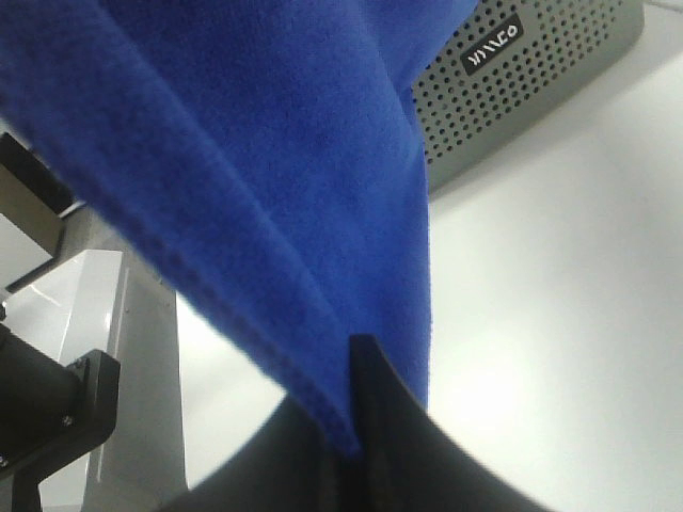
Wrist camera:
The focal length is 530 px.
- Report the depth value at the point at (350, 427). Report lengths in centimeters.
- 8.6 cm.
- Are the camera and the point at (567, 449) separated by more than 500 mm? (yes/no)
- No.
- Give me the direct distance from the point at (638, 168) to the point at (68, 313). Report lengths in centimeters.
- 110.4 cm.
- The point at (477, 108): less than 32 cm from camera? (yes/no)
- No.
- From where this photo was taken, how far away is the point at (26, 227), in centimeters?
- 234.8 cm.
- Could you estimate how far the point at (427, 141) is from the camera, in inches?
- 17.5 in.
